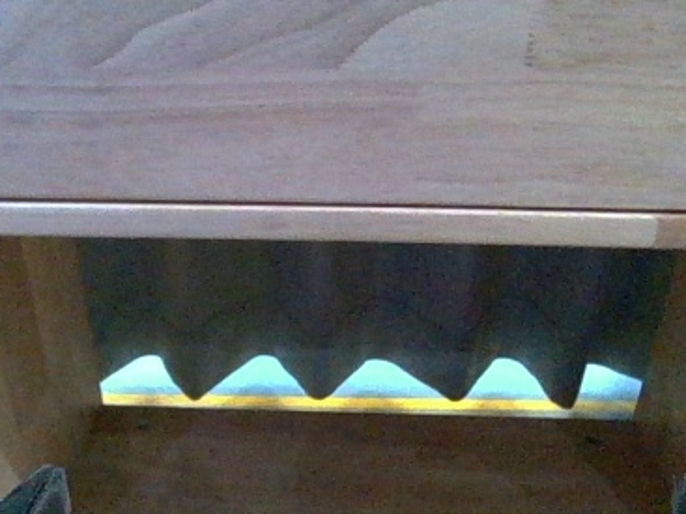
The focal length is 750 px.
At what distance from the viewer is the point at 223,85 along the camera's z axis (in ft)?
1.101

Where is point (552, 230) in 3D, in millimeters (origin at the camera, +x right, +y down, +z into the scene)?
(100, -12, 363)

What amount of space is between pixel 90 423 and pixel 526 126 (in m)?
0.575

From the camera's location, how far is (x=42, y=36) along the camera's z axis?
328mm

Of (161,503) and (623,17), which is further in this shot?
(161,503)

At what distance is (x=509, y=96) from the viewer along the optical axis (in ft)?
1.102

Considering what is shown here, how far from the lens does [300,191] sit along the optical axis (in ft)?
1.179

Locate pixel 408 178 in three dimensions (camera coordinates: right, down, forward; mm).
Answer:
(30, -36, 355)

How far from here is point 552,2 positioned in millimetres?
320

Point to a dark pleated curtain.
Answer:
[382,313]

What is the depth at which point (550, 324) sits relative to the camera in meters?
0.788

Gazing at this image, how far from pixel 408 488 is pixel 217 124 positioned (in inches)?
18.26

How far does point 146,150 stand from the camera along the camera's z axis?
35.1 cm

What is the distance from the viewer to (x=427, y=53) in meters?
0.328

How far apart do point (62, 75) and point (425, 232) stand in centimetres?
18.2

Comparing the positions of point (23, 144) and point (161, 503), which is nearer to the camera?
point (23, 144)

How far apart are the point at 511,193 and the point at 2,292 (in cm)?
37.0
